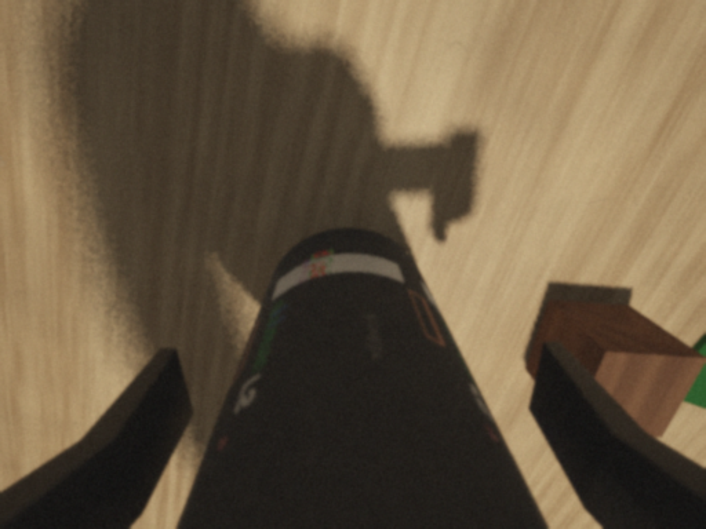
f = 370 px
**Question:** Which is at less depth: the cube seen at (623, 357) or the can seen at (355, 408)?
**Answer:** can

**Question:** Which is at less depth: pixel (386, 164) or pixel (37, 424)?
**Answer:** pixel (386, 164)

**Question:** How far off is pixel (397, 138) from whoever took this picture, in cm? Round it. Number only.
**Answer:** 14

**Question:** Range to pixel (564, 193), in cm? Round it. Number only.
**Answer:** 15

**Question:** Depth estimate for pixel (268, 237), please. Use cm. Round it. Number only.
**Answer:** 15

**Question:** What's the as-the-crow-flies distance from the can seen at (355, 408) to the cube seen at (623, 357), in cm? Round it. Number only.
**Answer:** 12

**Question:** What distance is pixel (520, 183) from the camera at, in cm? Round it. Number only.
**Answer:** 14

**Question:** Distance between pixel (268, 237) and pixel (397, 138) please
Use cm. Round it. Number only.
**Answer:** 6

